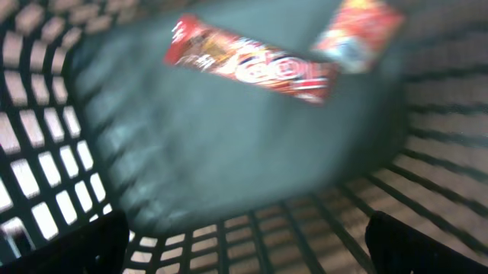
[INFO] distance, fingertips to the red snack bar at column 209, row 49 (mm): 205
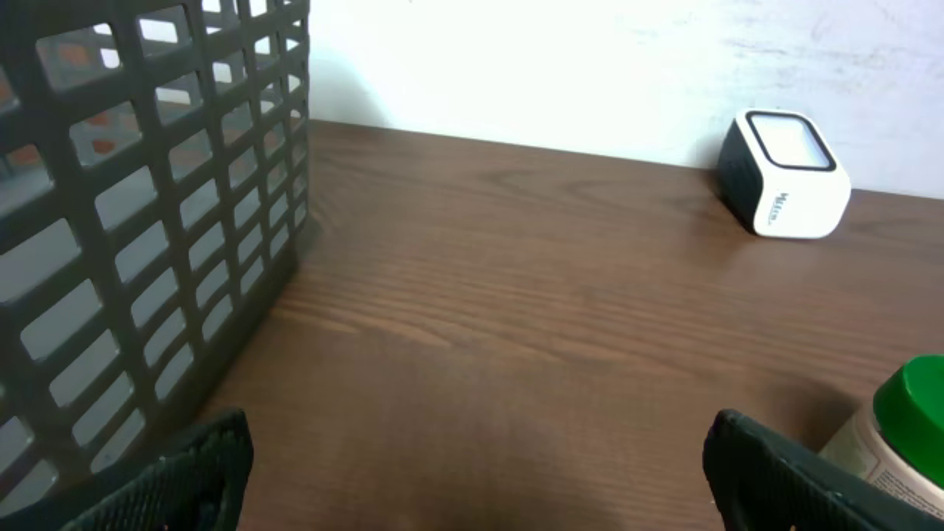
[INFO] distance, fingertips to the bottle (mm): 211
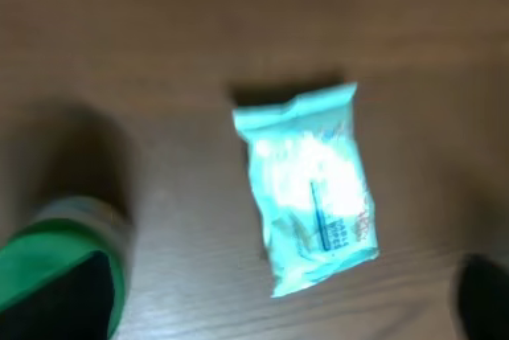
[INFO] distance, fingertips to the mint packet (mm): 186
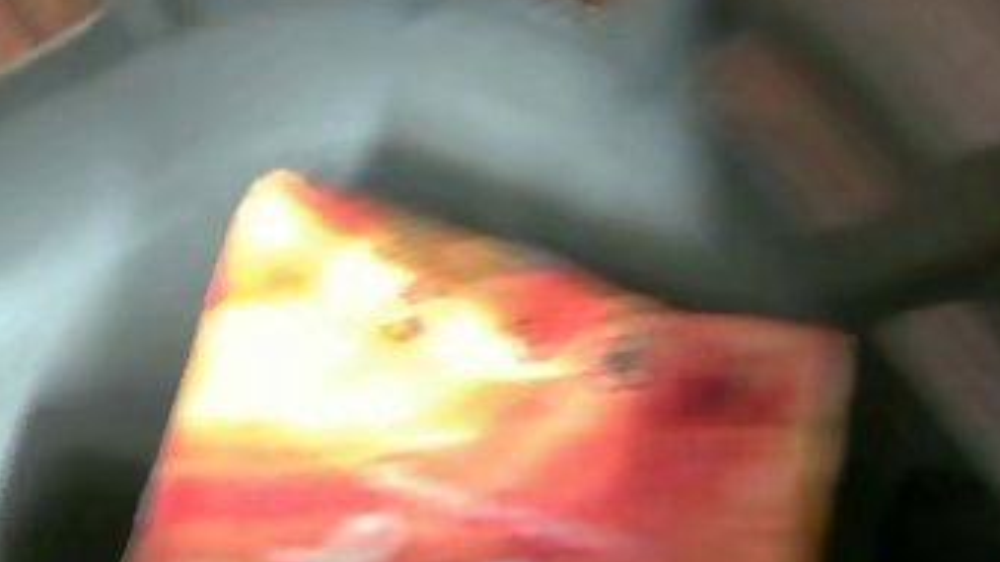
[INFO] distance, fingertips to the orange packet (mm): 19
